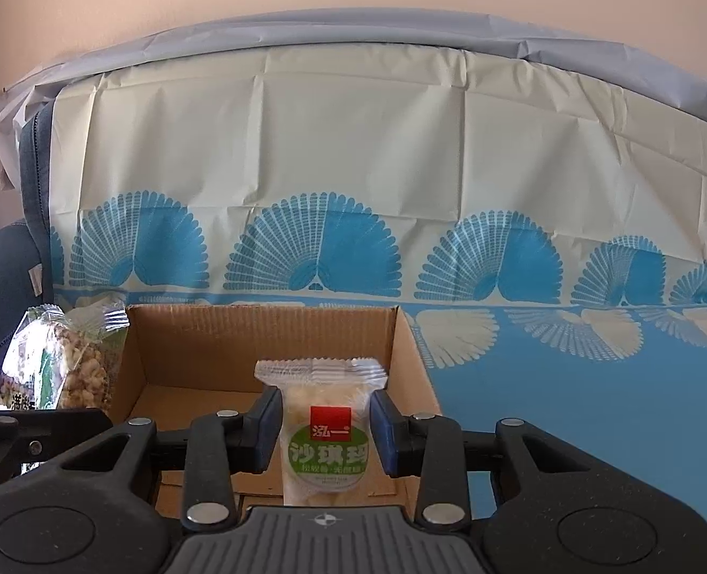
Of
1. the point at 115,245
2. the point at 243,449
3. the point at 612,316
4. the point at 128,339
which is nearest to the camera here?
the point at 243,449

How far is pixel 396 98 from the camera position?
57.9 cm

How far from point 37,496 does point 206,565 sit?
35mm

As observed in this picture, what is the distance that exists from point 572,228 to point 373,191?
0.366m

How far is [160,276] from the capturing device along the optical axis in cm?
59.1

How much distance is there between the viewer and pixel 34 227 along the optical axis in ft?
1.805

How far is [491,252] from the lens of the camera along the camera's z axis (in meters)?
0.638

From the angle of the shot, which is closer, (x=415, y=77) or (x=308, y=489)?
(x=308, y=489)

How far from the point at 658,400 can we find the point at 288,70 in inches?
28.79

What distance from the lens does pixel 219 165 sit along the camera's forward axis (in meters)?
0.580

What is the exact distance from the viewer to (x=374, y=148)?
23.33 inches

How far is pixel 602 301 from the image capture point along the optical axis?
0.668 metres

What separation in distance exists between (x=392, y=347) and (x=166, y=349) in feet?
0.763

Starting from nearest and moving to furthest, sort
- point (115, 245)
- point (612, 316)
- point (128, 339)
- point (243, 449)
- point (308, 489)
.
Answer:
point (243, 449), point (308, 489), point (128, 339), point (115, 245), point (612, 316)

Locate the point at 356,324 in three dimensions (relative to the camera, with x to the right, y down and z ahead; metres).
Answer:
(0.003, 0.035, 0.380)

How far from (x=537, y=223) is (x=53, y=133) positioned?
34.57 inches

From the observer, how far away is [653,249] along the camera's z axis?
0.646m

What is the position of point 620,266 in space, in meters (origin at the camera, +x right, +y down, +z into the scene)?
(0.521, -0.046, 0.655)

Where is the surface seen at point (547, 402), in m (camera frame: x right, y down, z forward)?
(0.238, 0.136, 0.433)

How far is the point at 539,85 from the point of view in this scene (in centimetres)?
58.8

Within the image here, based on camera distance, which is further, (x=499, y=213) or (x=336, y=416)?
(x=499, y=213)

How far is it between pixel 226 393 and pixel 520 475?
0.386 meters

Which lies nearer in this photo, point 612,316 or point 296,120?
point 296,120
